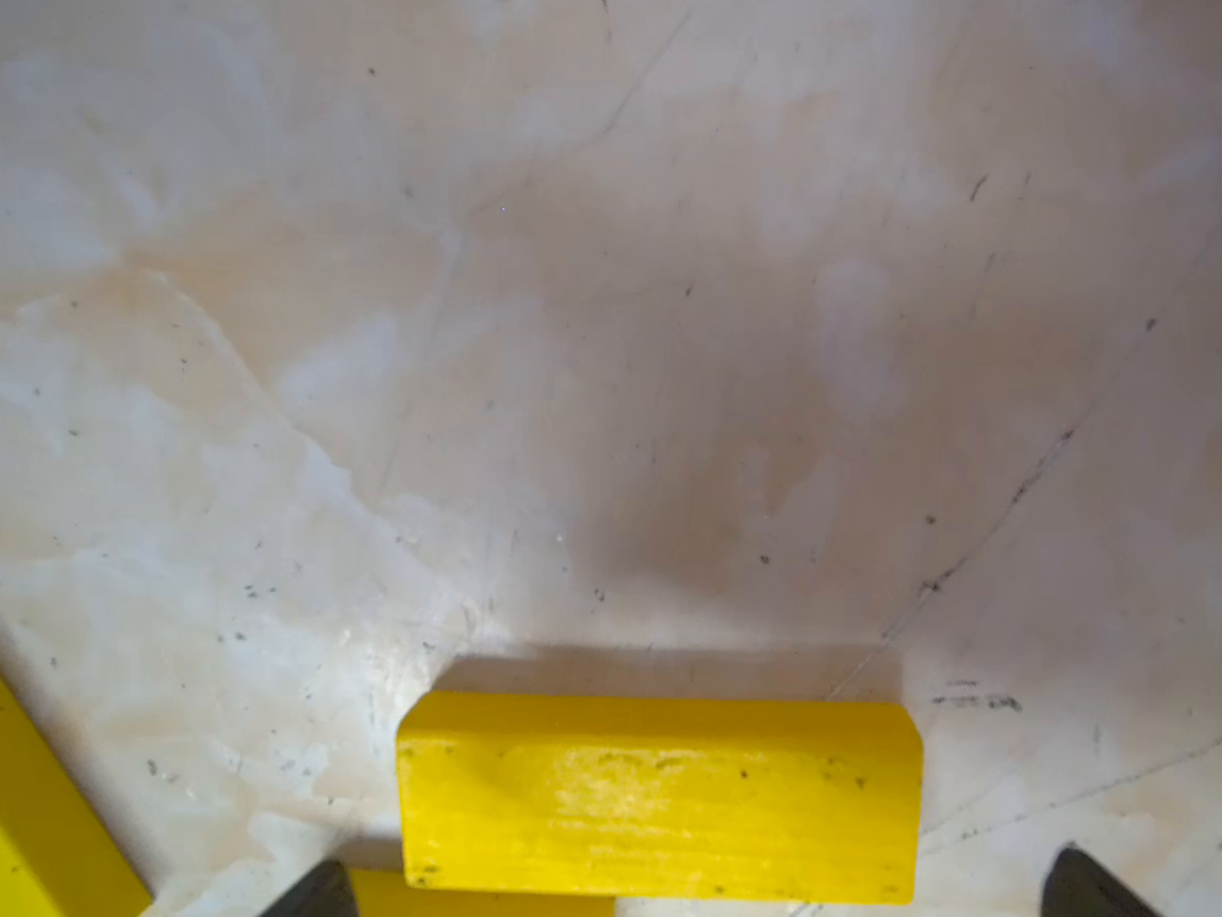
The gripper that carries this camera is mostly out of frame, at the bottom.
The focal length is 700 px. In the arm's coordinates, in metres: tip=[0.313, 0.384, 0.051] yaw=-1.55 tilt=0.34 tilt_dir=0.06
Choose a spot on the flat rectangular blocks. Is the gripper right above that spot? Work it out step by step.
Flat rectangular blocks: at (658, 799)
Going straight down, the gripper lands at: (684, 811)
Error right in the image ≈ -0.004 m
Error up in the image ≈ 0.002 m
Image right, in the arm's axes = (cos(yaw), sin(yaw)) = (cos(-1.55), sin(-1.55)) = (0.021, -1.000)
Image up, in the arm's axes = (-sin(yaw), cos(yaw)) = (1.000, 0.021)
Move = error right × image right + error up × image up = -0.004 × (0.021, -1.000) + 0.002 × (1.000, 0.021) = (0.002, 0.004) m
New position = tip + move = (0.313, 0.384) + (0.002, 0.004) = (0.315, 0.388) m
Distance to move = √(0.002² + 0.004²) = 0.004 m
Lined up (within 0.02 m)? 0.004 < 0.02, so yes
